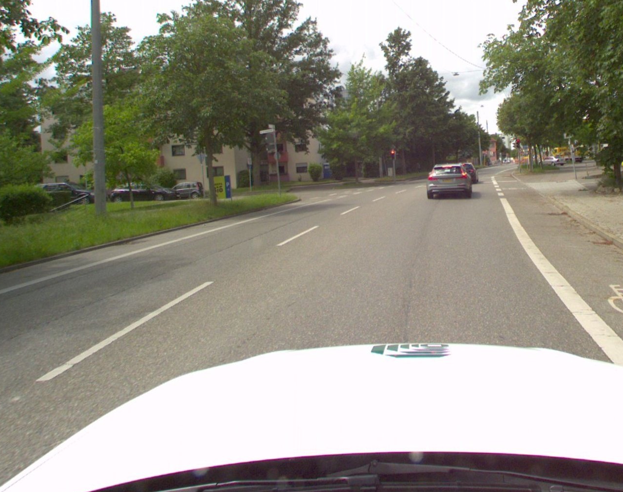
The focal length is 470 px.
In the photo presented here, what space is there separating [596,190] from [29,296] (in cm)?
1962

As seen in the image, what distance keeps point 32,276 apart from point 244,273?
433 centimetres

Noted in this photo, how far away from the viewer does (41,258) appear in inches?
450

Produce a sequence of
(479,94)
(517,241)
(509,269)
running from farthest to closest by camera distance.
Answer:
(479,94) → (517,241) → (509,269)

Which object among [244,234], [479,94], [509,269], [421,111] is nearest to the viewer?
[509,269]

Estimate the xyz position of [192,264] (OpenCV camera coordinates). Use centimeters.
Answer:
(-191, 25, 873)

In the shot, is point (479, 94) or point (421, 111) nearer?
point (479, 94)

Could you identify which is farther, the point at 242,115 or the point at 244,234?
the point at 242,115

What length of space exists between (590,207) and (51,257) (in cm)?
1378

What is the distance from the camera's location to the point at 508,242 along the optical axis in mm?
8519

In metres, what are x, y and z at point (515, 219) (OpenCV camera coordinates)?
(5.36, -0.61, 11.72)

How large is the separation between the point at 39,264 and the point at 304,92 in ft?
126

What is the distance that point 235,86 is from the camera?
2051 cm

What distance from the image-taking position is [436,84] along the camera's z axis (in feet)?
202

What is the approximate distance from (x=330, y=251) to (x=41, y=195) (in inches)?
979

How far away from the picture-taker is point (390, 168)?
5691cm

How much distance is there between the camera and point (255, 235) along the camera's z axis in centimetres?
1196

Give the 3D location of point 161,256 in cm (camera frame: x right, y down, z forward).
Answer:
(-284, 12, 1038)

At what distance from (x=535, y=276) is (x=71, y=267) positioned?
335 inches

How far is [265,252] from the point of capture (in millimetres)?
9273

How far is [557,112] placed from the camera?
20218mm

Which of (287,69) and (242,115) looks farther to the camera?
(287,69)

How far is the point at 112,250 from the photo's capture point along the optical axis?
1227 centimetres
